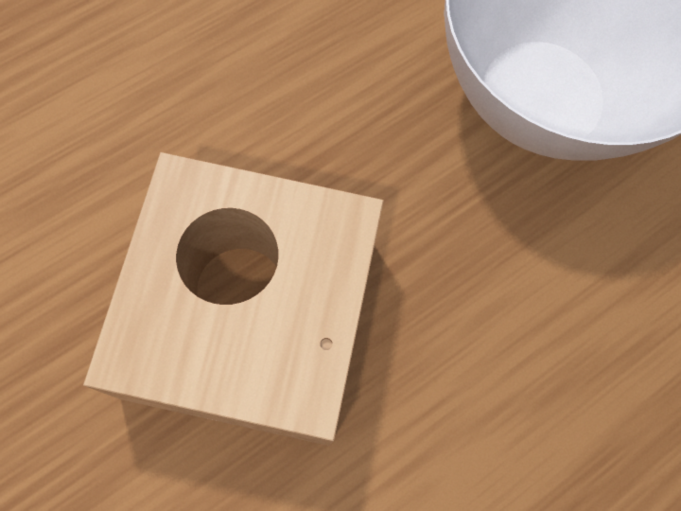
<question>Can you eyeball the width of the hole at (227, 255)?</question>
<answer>5.1 centimetres</answer>
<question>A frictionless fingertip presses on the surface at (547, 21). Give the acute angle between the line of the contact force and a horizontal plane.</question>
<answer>37°</answer>
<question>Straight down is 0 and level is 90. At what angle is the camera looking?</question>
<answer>18°</answer>
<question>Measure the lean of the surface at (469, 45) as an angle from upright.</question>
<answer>33°</answer>
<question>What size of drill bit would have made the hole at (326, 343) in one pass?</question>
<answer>0.6 centimetres</answer>
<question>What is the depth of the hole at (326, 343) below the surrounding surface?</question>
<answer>0.3 centimetres</answer>
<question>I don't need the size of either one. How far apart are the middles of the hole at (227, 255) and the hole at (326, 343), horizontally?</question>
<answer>6.6 centimetres</answer>
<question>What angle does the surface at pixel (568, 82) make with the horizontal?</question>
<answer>0°</answer>
